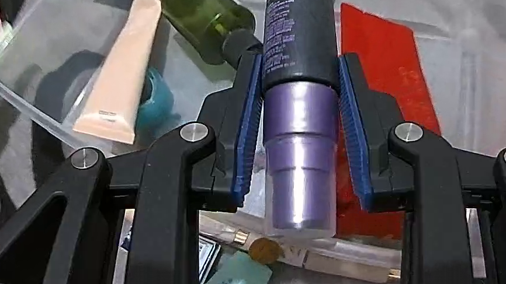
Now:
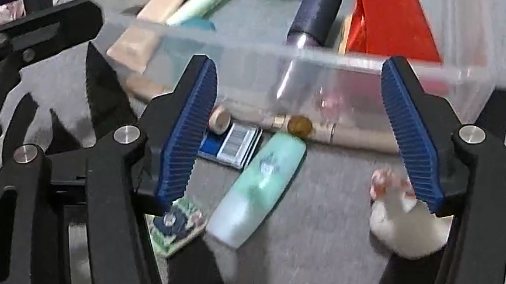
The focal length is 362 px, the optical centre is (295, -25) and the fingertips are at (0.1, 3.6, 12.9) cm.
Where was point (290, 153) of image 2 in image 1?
[252, 281]
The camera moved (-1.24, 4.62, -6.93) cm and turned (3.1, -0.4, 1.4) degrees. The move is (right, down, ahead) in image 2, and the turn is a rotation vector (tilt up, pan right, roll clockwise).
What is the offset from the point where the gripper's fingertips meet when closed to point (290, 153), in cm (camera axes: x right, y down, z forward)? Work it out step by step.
Match in image 1: (252, 281)
Lens distortion: too large to triangulate
Estimated depth: about 17.9 cm
Right of the camera: about -0.3 cm
Down from the camera: about 9.7 cm
Offset = (right, down, depth) - fingertips = (-0.3, 9.7, 17.9) - (0.1, 3.6, 12.9) = (-0.4, 6.1, 5.0) cm
Between the fingers? no
